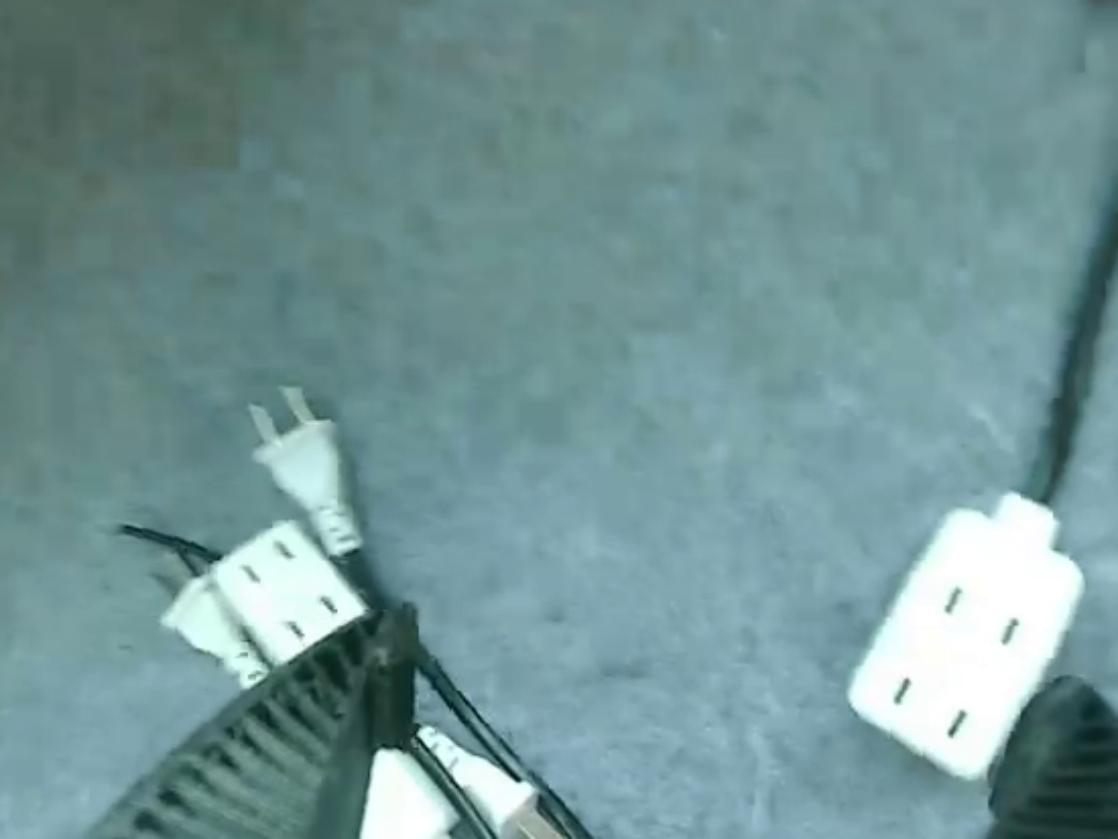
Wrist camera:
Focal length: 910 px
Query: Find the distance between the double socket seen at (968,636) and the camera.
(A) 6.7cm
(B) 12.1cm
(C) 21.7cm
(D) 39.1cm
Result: C
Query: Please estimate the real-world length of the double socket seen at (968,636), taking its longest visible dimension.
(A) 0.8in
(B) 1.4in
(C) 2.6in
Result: C
